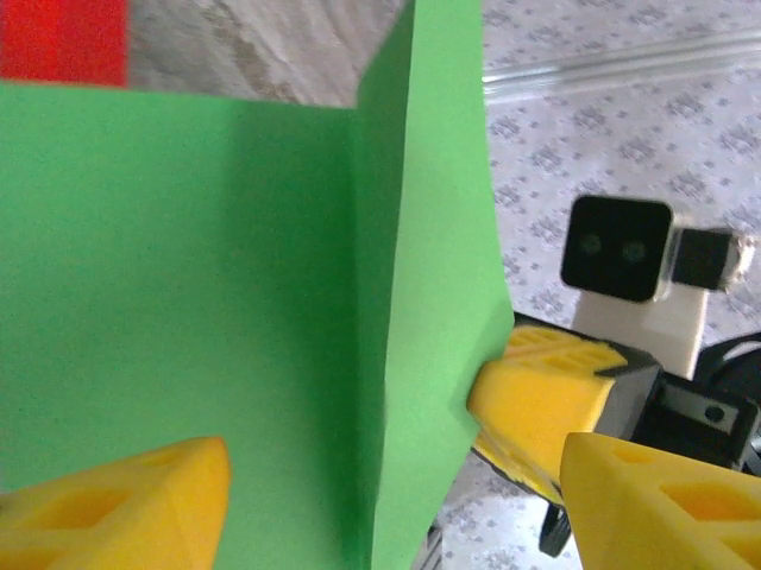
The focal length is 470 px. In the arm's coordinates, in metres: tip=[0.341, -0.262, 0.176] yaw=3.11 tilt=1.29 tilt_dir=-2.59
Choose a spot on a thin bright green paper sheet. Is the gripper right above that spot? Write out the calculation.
Thin bright green paper sheet: at (268, 276)
Where the gripper would land: (141, 436)
Offset right in the image ≈ 0.019 m
Offset up in the image ≈ 0.042 m
Image right, in the arm's axes = (cos(yaw), sin(yaw)) = (cos(3.11), sin(3.11)) = (-1.000, 0.032)
Image up, in the arm's axes = (-sin(yaw), cos(yaw)) = (-0.032, -1.000)
Move = offset right × image right + offset up × image up = 0.019 × (-1.000, 0.032) + 0.042 × (-0.032, -1.000) = (-0.020, -0.041) m
New position = tip + move = (0.341, -0.262) + (-0.020, -0.041) = (0.321, -0.303) m
Distance to move = √((-0.020)² + (-0.041)²) = 0.046 m
Lined up (within 0.02 m)? 0.046 ≥ 0.02, so no
